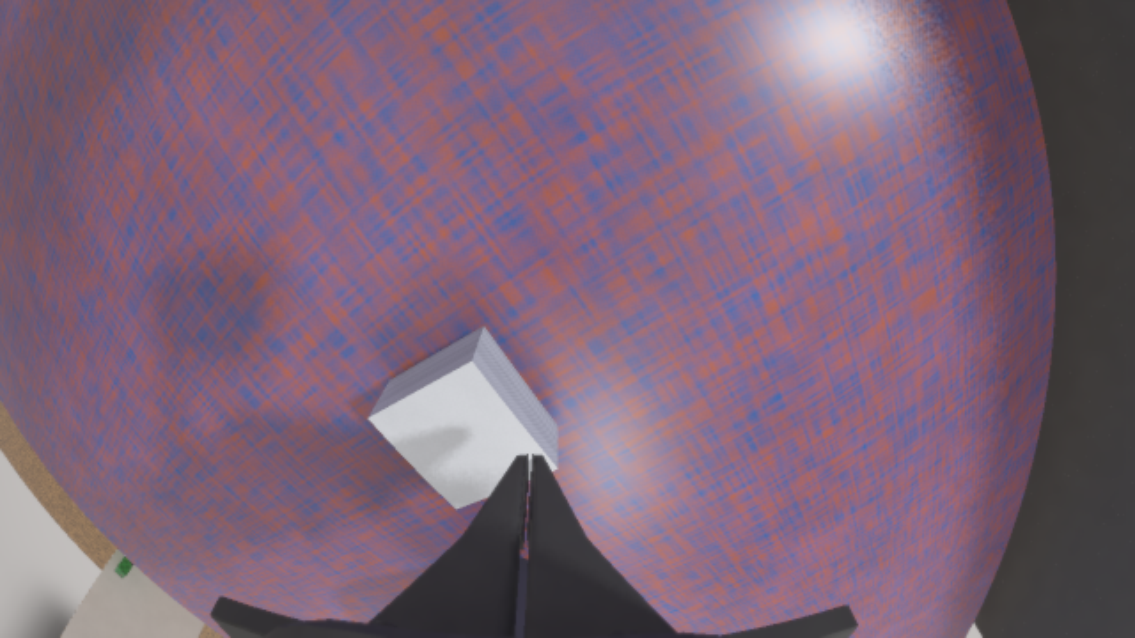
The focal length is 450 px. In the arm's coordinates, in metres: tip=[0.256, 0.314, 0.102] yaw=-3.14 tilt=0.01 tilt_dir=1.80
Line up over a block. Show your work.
Block: at (465, 419)
Going straight down, the gripper lands at: (538, 359)
Gap right in the picture ≈ -0.025 m
Gap up in the picture ≈ -0.008 m
Picture right, in the arm's axes = (cos(yaw), sin(yaw)) = (cos(-3.14), sin(-3.14)) = (-1.000, -0.002)
Picture up, in the arm's axes = (-sin(yaw), cos(yaw)) = (0.002, -1.000)
Move = gap right * picture right + gap up * picture up = -0.025 * (-1.000, -0.002) + (-0.008) * (0.002, -1.000) = (0.025, 0.008) m
New position = tip + move = (0.256, 0.314) + (0.025, 0.008) = (0.281, 0.322) m
Length of the move = sqrt(0.025^2 + 0.008^2) = 0.026 m
Lined up to begin with (within 0.02 m)? 0.026 >= 0.02, so no
